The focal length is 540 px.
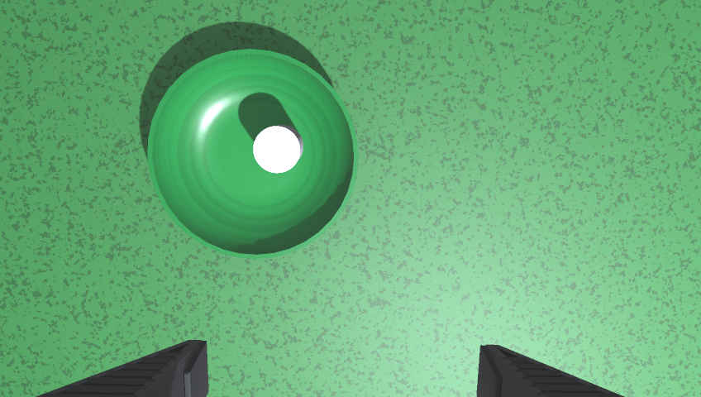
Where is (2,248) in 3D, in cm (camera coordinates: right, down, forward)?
(-25.1, 3.6, 38.7)

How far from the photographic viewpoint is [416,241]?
0.396m

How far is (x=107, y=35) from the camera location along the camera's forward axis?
1.200 feet

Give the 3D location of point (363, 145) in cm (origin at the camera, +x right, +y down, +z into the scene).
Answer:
(0.9, -3.7, 38.3)

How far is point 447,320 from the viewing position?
0.406m

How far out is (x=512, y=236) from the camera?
39.7 cm

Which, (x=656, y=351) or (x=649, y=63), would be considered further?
(x=656, y=351)

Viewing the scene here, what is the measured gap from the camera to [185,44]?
36.8 cm

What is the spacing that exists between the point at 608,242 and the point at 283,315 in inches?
9.79

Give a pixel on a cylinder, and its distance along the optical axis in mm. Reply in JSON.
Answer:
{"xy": [278, 148], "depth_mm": 341}

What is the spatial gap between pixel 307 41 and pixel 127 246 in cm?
19.5

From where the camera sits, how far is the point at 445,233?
395 mm

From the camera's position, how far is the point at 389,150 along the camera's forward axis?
0.384m

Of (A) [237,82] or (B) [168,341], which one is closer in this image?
(A) [237,82]

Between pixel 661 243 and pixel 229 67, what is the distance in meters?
0.338

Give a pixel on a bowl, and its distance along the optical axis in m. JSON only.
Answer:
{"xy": [224, 165], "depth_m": 0.378}

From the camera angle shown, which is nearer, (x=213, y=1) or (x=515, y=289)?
(x=213, y=1)

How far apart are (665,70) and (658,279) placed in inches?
6.07

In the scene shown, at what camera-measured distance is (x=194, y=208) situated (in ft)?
1.213
